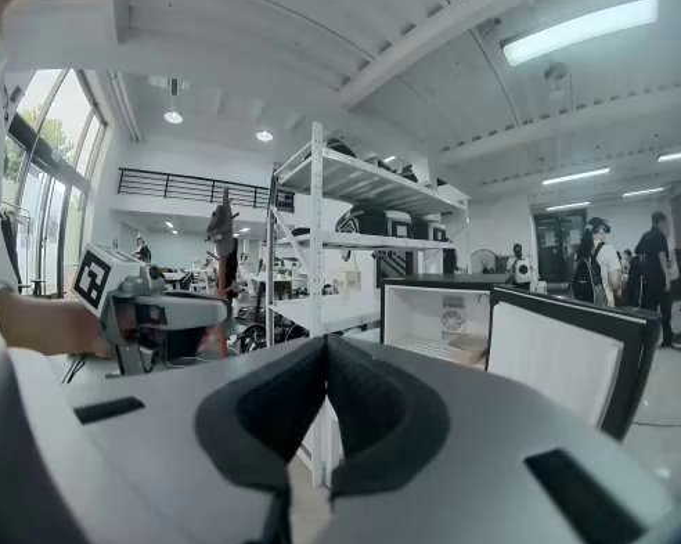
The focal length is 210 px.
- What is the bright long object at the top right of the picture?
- A ceiling light.
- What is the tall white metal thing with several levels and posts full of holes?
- It is a storage shelving rack.
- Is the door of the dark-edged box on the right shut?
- No, it's open.
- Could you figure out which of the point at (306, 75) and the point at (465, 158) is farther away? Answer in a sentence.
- Comparing how far the point at (306, 75) and the point at (465, 158) are from the camera, the farther is the point at (465, 158).
